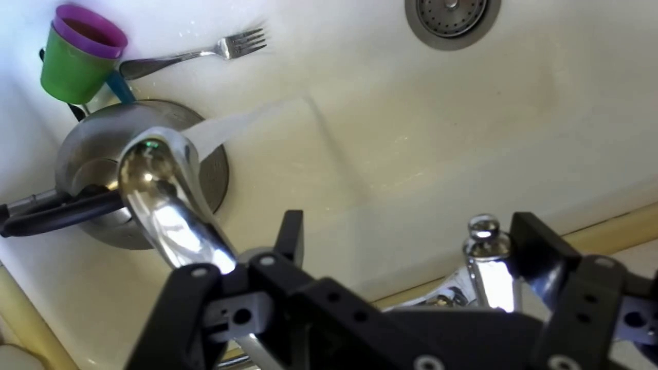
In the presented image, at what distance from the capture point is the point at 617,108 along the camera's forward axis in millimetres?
398

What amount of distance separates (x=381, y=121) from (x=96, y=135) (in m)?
0.337

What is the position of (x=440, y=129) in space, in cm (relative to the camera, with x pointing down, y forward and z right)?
(-7.3, 48.4, 13.9)

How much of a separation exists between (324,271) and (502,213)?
0.208 metres

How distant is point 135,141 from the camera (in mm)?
144

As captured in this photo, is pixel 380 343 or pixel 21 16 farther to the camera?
pixel 21 16

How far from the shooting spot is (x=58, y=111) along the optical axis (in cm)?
51.7

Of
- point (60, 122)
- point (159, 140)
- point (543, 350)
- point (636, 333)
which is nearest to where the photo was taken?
point (543, 350)

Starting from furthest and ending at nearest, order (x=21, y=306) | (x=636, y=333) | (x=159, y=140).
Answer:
(x=21, y=306) > (x=159, y=140) > (x=636, y=333)

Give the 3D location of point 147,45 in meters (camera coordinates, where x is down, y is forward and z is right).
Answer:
(-0.183, 0.493, -0.240)

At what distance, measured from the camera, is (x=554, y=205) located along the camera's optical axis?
36.7cm

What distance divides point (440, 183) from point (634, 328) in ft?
1.248

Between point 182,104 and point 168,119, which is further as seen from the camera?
point 182,104

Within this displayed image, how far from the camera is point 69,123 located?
522 mm

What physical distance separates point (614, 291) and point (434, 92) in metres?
0.411

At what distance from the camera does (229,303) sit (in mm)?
110

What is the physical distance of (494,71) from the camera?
1.513 ft

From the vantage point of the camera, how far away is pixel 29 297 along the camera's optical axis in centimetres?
43.5

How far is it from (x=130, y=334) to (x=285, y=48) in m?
0.418

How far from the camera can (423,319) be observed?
0.307 feet

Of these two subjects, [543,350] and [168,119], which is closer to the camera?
[543,350]

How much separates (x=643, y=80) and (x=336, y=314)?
43.2 cm

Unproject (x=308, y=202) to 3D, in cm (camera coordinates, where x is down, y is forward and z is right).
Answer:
(2.2, 53.1, -3.3)
